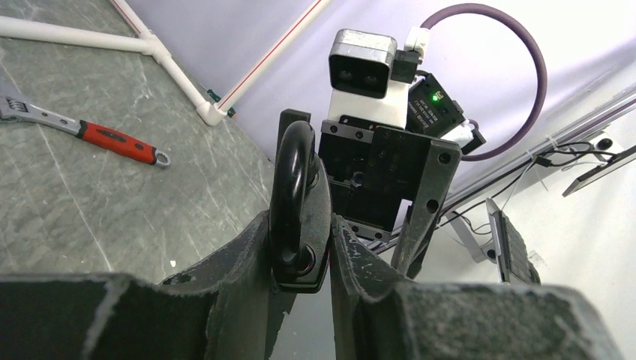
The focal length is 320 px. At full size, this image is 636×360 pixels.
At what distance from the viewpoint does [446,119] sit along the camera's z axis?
28.4cm

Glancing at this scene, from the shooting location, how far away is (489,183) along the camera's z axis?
2.558ft

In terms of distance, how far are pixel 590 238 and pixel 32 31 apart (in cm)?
143.7

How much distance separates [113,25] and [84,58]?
0.526 feet

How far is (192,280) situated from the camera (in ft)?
0.244

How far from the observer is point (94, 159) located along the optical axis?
1.432 feet

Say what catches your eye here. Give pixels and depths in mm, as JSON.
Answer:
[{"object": "shackle", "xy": [291, 176], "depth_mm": 106}, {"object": "padlock", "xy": [306, 265], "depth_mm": 119}]

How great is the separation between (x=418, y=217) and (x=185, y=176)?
0.451m

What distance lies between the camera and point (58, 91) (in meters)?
0.454

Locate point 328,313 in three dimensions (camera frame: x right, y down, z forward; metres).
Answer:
(0.022, 0.261, 0.641)

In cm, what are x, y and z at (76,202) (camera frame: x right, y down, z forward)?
(-28.8, 2.5, 38.4)

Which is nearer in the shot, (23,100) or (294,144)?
(294,144)

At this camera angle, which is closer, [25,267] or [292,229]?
[292,229]

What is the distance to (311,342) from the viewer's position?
558 mm

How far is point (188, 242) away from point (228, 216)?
0.364 feet

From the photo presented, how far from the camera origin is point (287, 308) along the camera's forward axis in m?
0.556

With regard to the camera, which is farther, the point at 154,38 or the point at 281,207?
the point at 154,38

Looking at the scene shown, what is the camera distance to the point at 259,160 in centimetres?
79.0
